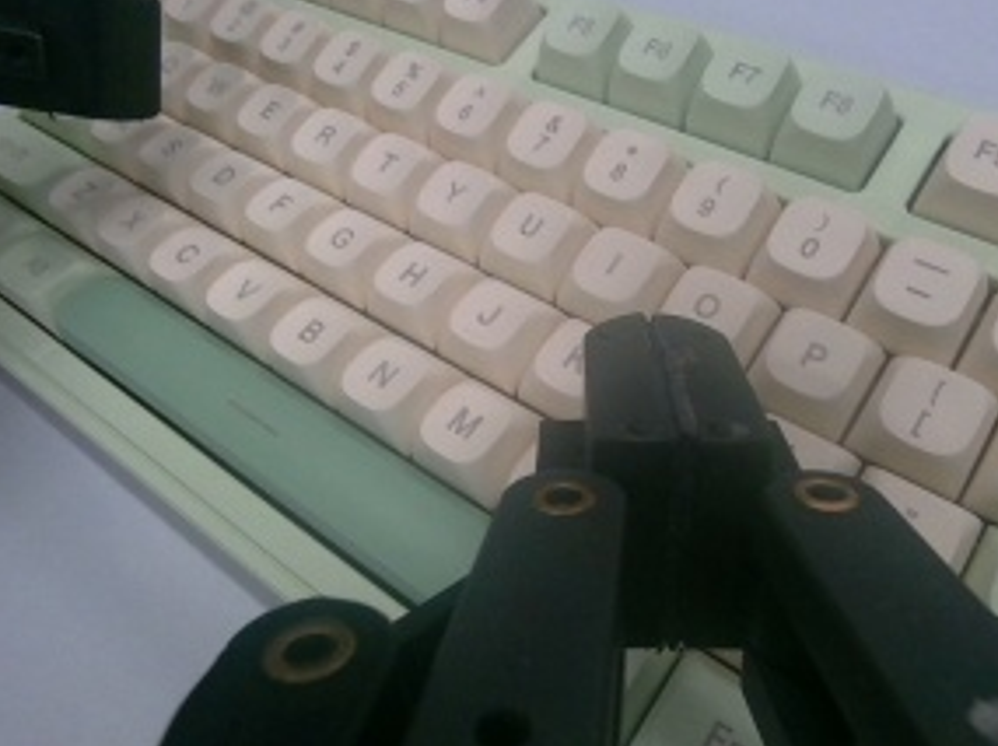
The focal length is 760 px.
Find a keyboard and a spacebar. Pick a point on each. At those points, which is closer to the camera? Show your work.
Keyboard: pixel (463, 162), depth ≈ 15.7 cm
Spacebar: pixel (376, 509), depth ≈ 12.3 cm
Compare the depths: 12.3 < 15.7
Closer to the camera: spacebar
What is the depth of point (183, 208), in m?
0.168
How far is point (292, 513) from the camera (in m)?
0.132
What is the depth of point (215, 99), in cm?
17.5
